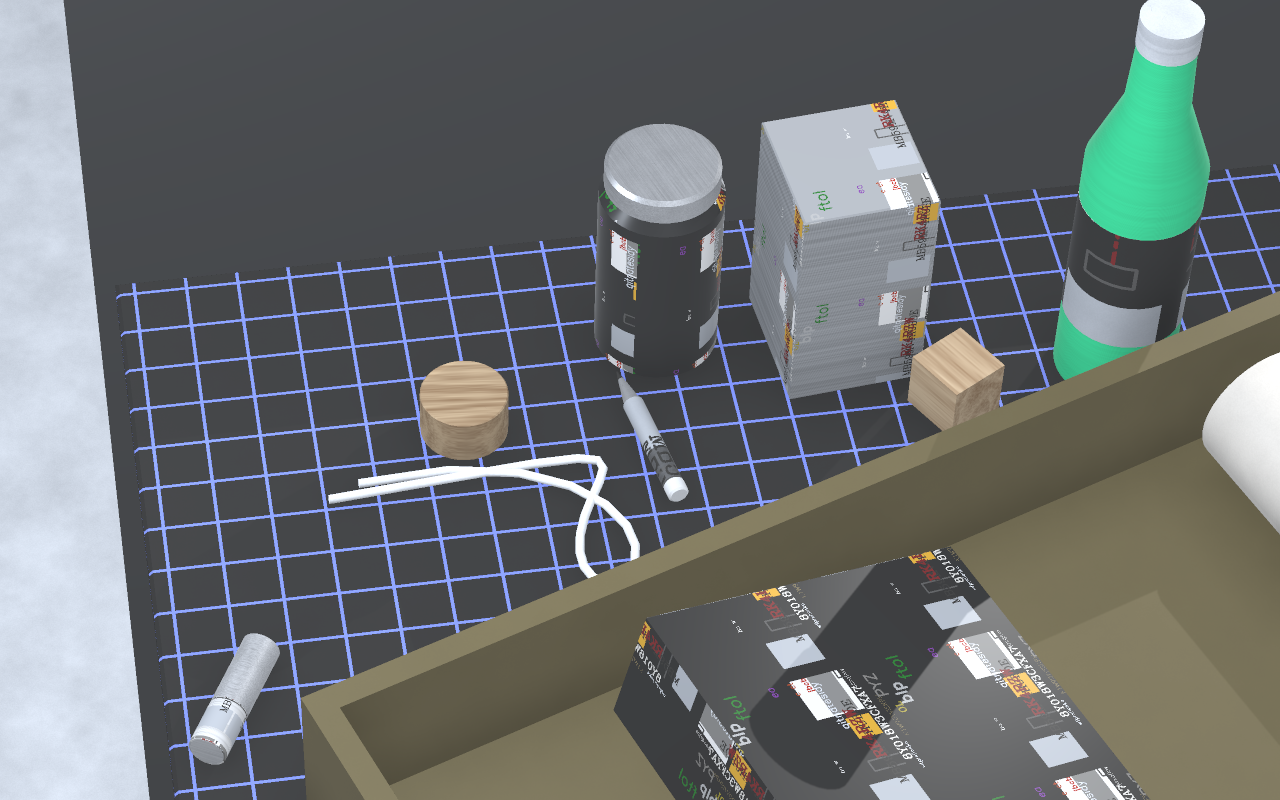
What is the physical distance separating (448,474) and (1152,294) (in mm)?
351

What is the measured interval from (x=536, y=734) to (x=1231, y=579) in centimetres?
34.4

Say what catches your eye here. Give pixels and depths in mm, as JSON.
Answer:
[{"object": "cube", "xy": [955, 380], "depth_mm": 1917}, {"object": "battery", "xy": [234, 699], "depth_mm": 1792}]

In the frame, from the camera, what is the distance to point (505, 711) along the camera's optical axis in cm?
178.8

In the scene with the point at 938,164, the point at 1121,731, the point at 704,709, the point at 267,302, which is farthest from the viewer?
the point at 938,164

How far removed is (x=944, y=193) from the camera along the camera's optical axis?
218.0 centimetres

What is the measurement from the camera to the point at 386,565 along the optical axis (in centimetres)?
187.0

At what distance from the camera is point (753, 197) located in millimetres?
2156

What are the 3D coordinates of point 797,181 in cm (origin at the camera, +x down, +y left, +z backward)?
(-10.4, -7.5, -187.5)

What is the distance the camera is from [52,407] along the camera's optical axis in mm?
2889

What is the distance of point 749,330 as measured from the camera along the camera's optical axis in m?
1.979

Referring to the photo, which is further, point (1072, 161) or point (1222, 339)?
point (1072, 161)

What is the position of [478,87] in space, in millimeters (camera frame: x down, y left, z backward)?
(-164, 85, -2059)

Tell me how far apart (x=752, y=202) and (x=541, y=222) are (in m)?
0.117

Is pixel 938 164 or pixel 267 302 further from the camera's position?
pixel 938 164

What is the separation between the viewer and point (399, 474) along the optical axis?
190.3cm

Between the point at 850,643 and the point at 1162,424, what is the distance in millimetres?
249

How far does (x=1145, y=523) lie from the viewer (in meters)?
1.898
